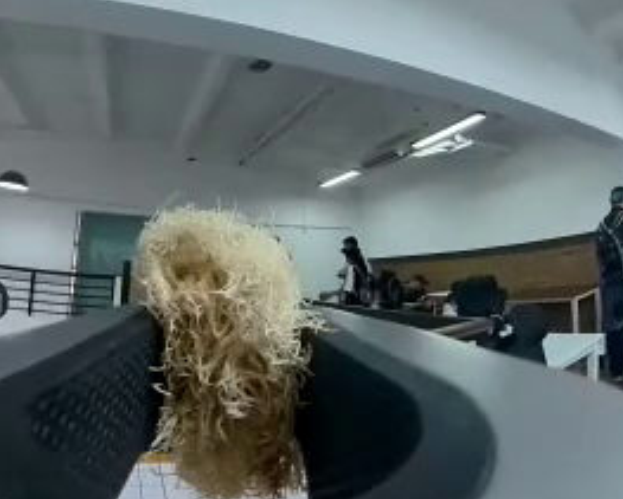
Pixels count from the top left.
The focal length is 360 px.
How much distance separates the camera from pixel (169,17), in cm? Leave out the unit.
101
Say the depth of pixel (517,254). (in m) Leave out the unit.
4.94
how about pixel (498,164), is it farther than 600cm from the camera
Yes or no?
no
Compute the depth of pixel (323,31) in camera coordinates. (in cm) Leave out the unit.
128
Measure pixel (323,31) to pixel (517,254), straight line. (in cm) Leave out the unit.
471
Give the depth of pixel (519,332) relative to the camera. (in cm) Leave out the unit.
124
